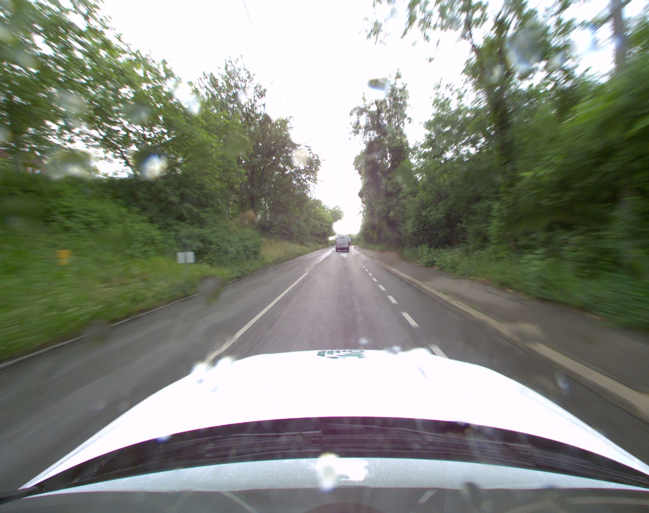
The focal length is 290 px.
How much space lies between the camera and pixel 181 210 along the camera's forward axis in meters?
15.7

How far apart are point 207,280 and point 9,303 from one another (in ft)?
19.5

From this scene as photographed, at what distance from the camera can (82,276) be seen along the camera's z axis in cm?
842

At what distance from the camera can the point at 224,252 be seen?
1534 centimetres

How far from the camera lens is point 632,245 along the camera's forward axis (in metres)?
4.68

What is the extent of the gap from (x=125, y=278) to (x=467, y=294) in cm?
1036

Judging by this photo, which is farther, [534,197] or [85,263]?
[85,263]

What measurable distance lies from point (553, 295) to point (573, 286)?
0.43m

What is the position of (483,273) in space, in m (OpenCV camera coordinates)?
(5.06, 0.52, 9.04)

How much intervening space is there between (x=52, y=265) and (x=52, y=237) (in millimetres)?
2870

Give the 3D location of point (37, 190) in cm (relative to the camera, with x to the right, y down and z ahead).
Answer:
(-1076, -248, 1133)

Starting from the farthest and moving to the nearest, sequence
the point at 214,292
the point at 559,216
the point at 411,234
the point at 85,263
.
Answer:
the point at 411,234, the point at 214,292, the point at 85,263, the point at 559,216

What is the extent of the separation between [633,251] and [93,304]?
10.4 m

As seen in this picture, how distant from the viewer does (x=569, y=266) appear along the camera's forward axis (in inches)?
244

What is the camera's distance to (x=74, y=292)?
704 cm

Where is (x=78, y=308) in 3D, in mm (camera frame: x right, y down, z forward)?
(-4964, 1017, 6198)

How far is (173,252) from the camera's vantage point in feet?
43.8

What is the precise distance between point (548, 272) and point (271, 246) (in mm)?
25411

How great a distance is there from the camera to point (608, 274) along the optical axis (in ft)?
16.4

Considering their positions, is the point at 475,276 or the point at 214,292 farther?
the point at 214,292

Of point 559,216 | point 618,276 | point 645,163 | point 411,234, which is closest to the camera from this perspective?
point 645,163

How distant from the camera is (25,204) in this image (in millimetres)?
11037

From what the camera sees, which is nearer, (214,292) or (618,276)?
(618,276)
